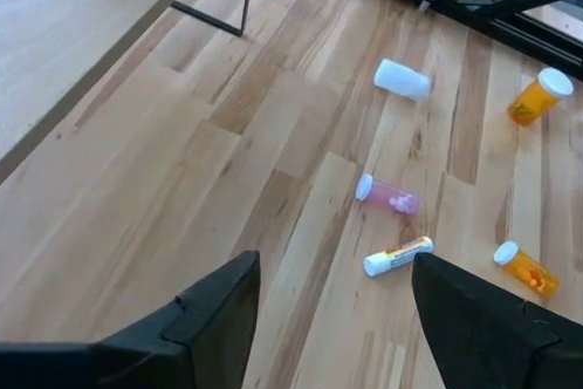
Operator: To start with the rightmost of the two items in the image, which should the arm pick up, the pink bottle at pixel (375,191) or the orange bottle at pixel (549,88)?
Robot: The orange bottle.
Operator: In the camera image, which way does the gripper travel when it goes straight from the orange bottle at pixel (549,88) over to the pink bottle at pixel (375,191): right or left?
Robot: Left.
